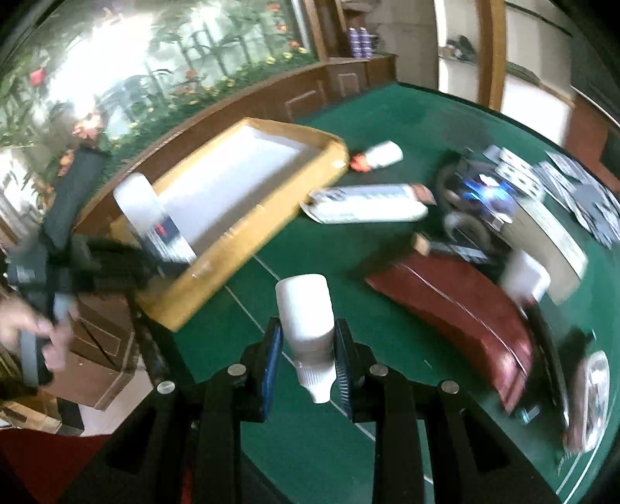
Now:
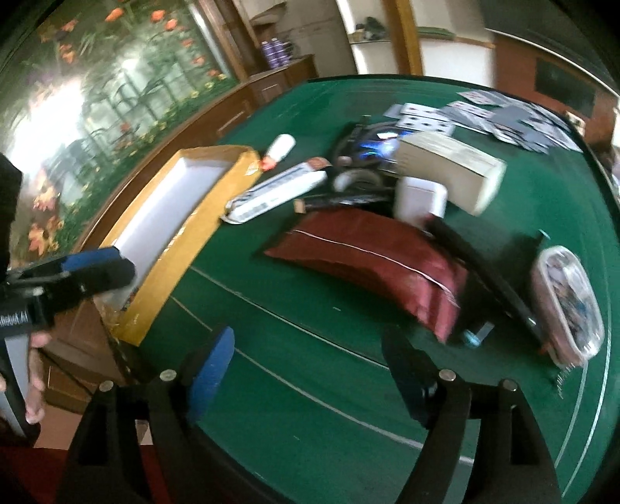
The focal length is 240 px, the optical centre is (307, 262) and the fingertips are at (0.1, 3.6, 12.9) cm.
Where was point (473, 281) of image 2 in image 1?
[539, 367]
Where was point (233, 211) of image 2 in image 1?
[317, 205]
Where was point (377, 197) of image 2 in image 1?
[486, 258]
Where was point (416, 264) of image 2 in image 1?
[512, 344]
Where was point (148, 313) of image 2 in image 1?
[199, 296]
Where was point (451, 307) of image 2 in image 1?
[521, 388]
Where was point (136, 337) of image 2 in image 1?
[176, 321]
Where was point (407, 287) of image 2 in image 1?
[501, 365]
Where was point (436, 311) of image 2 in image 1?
[512, 390]
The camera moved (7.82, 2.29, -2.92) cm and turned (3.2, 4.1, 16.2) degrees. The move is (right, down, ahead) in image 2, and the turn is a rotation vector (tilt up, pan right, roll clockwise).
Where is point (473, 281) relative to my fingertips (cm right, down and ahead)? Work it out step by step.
In image 1: (539, 367)
Lens distortion: too large to triangulate
Depth ≈ 16.7 cm
Right of the camera ≈ 14.0 cm
Down from the camera ≈ 1.5 cm
From the fingertips = (right, down, depth) - fingertips = (14.0, 1.5, 16.7) - (0.1, 3.6, 12.9) = (13.9, -2.1, 3.8) cm
Between the fingers? no
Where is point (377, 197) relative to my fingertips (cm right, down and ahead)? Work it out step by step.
In image 1: (486, 258)
Lens distortion: too large to triangulate
Depth ≈ 21.2 cm
Right of the camera ≈ 6.6 cm
Down from the camera ≈ -6.1 cm
From the fingertips = (right, down, depth) - fingertips = (6.6, -6.1, 21.2) - (0.1, 3.6, 12.9) = (6.5, -9.7, 8.3) cm
Between the fingers? no
